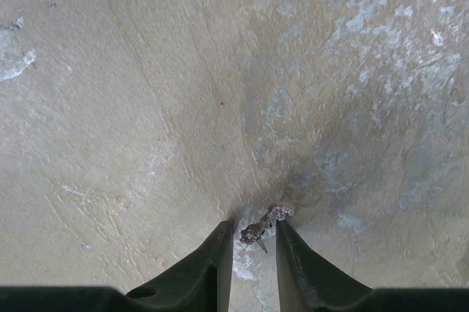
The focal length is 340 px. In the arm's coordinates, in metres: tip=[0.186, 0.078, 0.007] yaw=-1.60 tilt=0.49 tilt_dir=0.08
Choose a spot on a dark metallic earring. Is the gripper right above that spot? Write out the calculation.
Dark metallic earring: at (265, 221)
Where the gripper would land: (253, 226)
Offset right in the image ≈ 0.005 m
Offset up in the image ≈ 0.002 m
Image right, in the arm's axes = (cos(yaw), sin(yaw)) = (cos(-1.60), sin(-1.60)) = (-0.029, -1.000)
Image up, in the arm's axes = (-sin(yaw), cos(yaw)) = (1.000, -0.029)
Move = offset right · image right + offset up · image up = 0.005 · (-0.029, -1.000) + 0.002 · (1.000, -0.029) = (0.002, -0.005) m
New position = tip + move = (0.186, 0.078) + (0.002, -0.005) = (0.188, 0.073) m
Length of the move = √(0.002² + (-0.005)²) = 0.005 m
Lined up (within 0.02 m)? 0.005 < 0.02, so yes
